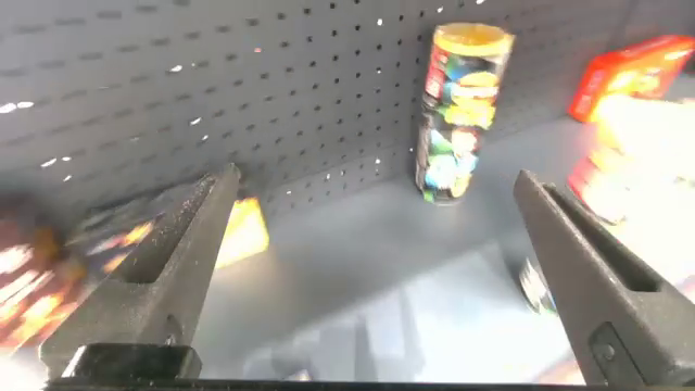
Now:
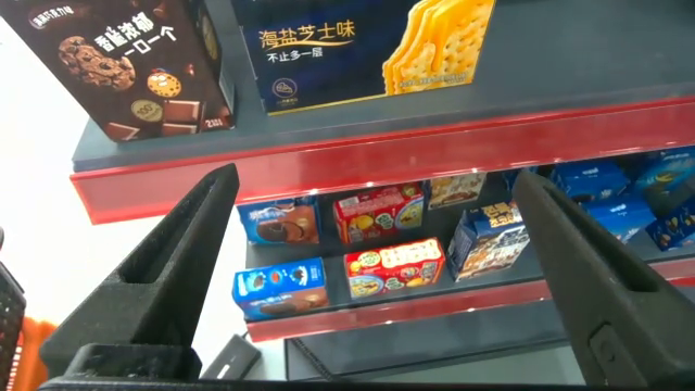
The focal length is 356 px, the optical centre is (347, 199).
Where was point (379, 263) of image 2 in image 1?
out of view
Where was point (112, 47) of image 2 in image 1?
out of view
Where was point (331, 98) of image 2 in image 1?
out of view
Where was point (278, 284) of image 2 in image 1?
out of view
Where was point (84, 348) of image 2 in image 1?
on the gripper
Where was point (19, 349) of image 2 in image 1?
out of view
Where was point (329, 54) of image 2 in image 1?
out of view
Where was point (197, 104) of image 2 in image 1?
out of view
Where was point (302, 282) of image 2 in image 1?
out of view
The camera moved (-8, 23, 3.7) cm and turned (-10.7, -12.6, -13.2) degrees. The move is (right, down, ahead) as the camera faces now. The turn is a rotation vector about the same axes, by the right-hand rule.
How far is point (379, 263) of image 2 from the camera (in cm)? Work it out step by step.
Same point in image 1: out of view, so can't triangulate
Depth ≈ 50.4 cm
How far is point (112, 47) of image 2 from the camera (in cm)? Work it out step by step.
Same point in image 1: out of view, so can't triangulate
Depth ≈ 18.4 cm
